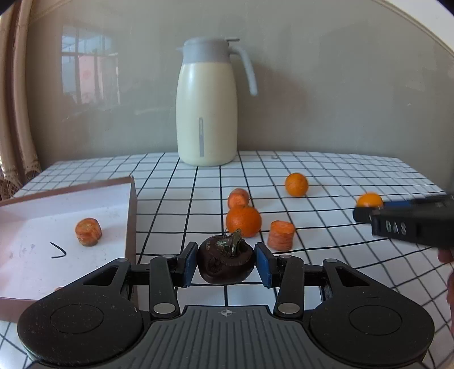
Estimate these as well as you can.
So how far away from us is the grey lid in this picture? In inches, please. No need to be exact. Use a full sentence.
Measured from the camera, the grey lid is 13 inches away.
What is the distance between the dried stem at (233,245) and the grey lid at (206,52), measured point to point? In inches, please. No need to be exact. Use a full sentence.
The distance from the dried stem to the grey lid is 15 inches.
